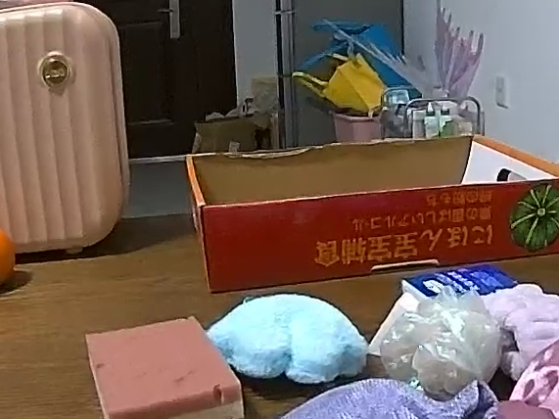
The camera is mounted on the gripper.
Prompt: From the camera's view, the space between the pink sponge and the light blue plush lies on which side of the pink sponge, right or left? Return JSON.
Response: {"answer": "right"}

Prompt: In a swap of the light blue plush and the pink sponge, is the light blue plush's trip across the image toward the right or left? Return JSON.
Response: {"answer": "left"}

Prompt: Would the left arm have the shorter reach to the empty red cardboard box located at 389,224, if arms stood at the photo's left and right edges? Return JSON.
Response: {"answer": "no"}

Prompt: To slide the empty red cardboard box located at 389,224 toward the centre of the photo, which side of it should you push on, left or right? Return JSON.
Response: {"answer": "right"}

